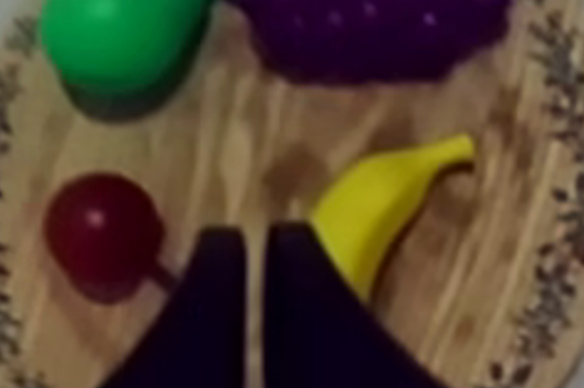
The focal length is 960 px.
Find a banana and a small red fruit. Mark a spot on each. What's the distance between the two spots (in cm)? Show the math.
Banana: at (387, 203), depth ≈ 38.7 cm
Small red fruit: at (105, 228), depth ≈ 40.3 cm
Difference in the image plane ≈ 11.8 cm
Depth difference = 40.3 − 38.7 = 1.6 cm
Distance = √(difference in the image plane² + depth difference²) = √(11.8² + 1.6²) = 11.9 cm
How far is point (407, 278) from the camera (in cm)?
40.0
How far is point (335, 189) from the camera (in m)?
0.395
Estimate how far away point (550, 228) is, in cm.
38.2
